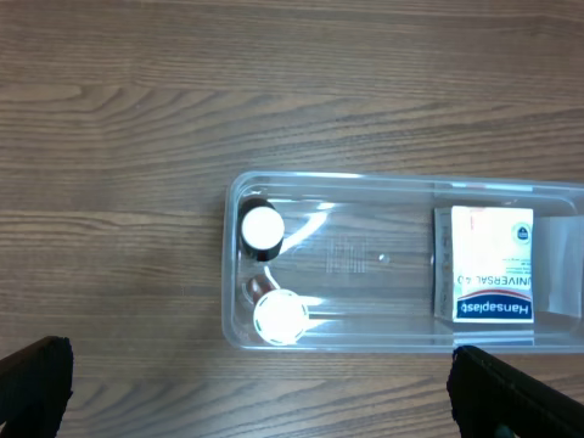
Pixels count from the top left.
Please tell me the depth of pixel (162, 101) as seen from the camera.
About 38 centimeters

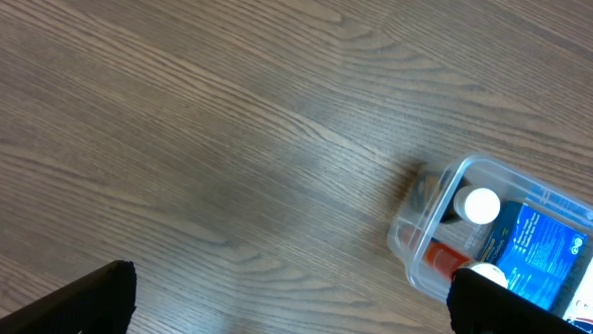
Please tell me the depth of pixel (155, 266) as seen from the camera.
About 37 centimeters

